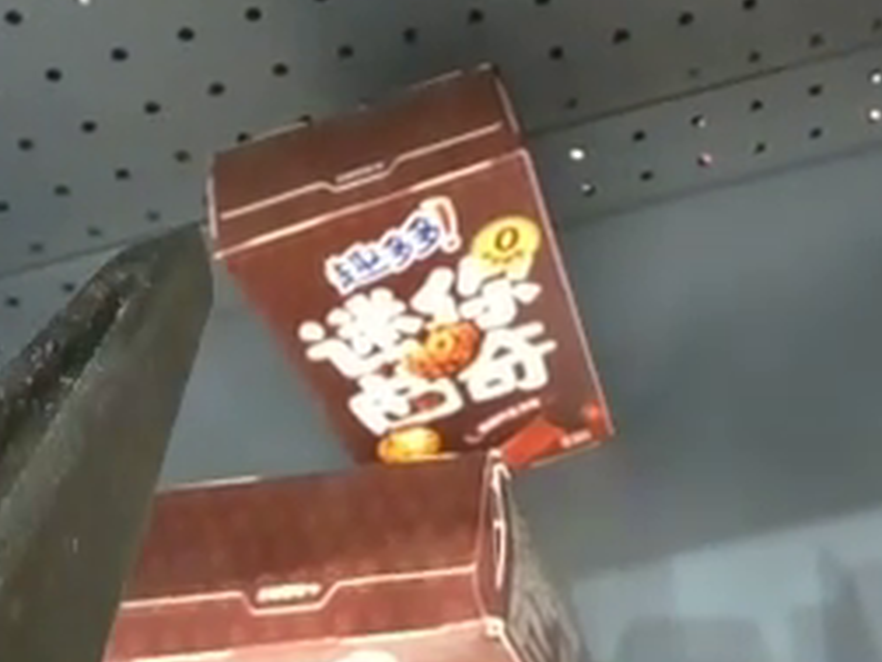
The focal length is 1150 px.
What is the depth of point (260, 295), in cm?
33.4
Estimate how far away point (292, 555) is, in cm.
25.0
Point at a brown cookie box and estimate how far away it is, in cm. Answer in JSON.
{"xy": [379, 229], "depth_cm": 32.7}
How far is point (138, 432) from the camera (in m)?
0.104
